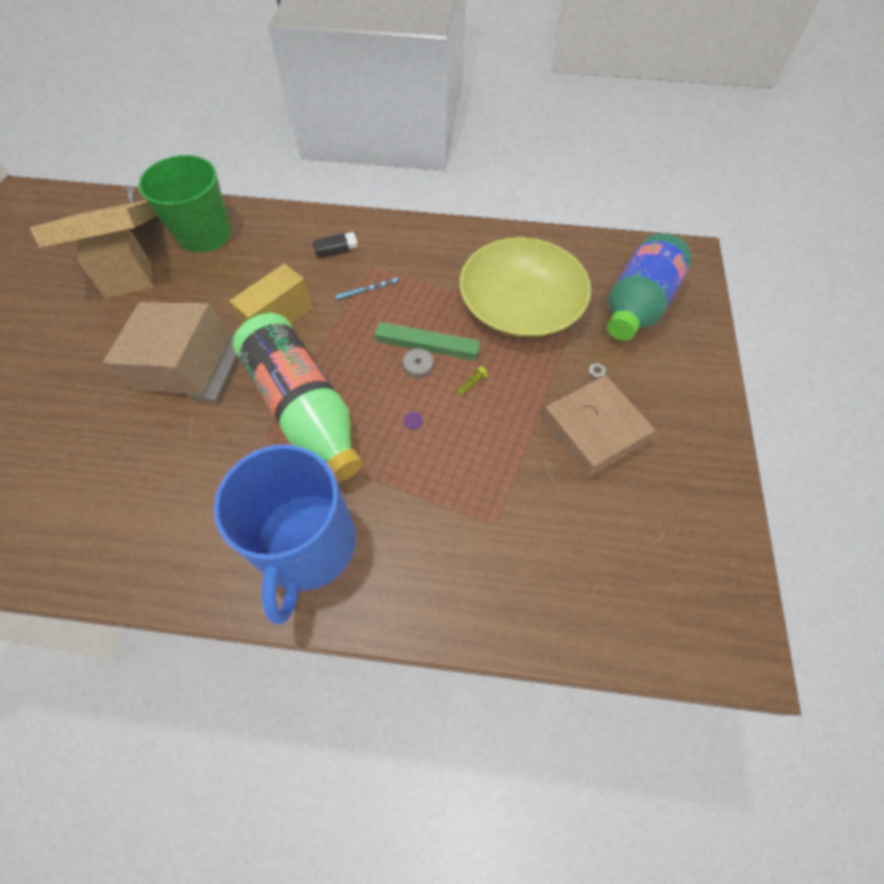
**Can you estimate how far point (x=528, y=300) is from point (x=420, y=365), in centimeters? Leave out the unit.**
15.7

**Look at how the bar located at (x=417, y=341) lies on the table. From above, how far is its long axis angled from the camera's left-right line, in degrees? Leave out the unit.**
13

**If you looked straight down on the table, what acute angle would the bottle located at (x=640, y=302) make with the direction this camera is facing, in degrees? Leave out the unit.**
31

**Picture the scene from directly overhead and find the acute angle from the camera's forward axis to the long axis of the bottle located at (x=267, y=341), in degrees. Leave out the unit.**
34

